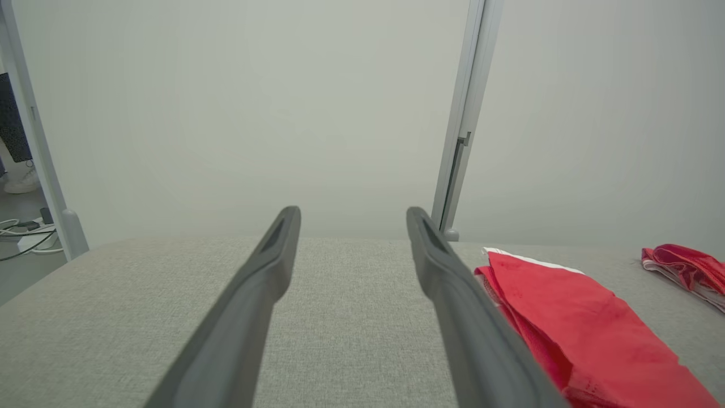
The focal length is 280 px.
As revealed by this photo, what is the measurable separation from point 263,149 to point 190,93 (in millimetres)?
198

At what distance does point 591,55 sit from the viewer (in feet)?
1.977

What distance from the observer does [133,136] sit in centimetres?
65.6

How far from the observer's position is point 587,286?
27.3cm

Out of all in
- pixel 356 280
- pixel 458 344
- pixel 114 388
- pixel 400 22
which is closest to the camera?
pixel 458 344

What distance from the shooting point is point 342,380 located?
0.221 metres

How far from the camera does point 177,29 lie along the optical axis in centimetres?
57.2

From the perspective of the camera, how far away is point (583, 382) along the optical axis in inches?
6.78

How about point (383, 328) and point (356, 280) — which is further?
point (356, 280)

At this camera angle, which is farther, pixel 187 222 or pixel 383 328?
pixel 187 222

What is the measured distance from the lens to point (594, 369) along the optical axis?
7.55 inches

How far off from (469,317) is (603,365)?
233 millimetres

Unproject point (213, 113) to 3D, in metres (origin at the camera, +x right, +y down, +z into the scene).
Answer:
(-0.345, -0.188, 0.639)

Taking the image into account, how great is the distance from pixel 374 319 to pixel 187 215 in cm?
66.4

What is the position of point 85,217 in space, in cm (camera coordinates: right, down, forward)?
(-76.7, 6.7, 74.1)

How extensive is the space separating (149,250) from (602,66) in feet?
3.134

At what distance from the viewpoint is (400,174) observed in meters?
0.698

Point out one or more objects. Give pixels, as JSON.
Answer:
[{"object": "grey floor", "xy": [28, 283]}]
